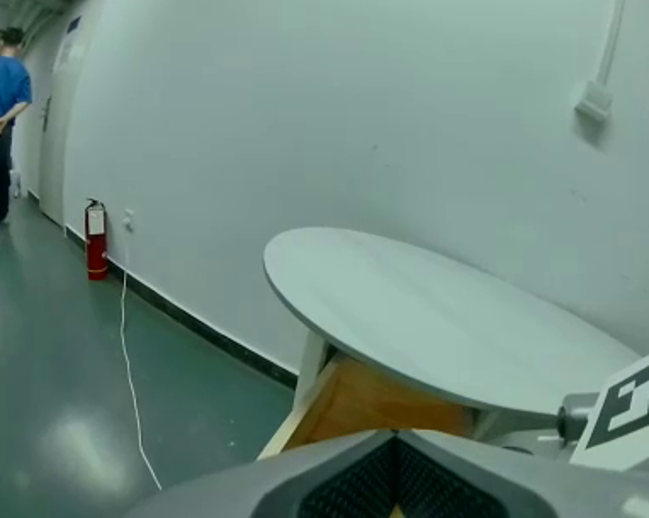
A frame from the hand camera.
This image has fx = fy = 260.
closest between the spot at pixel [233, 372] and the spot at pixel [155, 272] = The spot at pixel [233, 372].
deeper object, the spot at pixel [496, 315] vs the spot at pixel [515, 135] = The spot at pixel [515, 135].
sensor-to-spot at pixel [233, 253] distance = 99.6 centimeters.
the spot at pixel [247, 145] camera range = 87.8 centimeters.
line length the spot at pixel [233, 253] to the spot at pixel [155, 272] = 58.0 centimeters.
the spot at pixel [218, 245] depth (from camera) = 102.2 centimeters.
